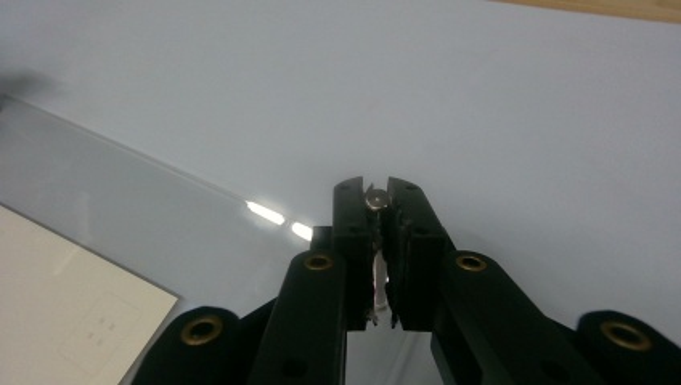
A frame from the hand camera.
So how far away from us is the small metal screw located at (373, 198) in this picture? Close to 3.8 in.
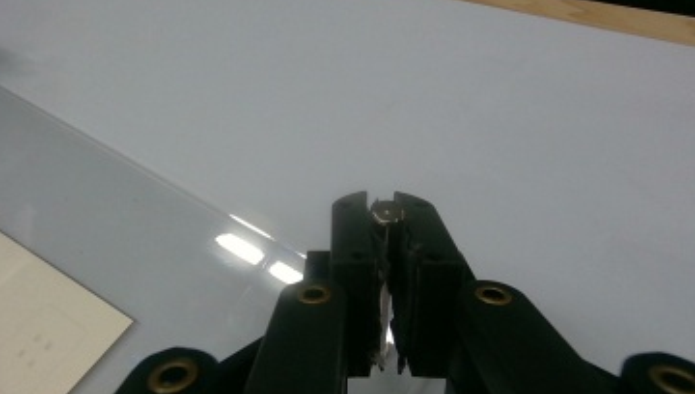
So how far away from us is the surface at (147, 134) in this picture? Close to 8.4 in.
